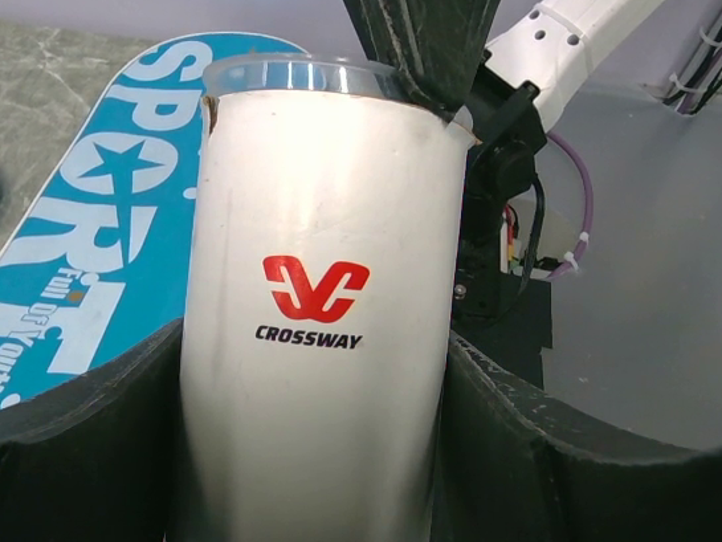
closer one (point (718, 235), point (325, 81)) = point (325, 81)
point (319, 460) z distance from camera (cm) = 9.6
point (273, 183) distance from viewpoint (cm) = 9.6
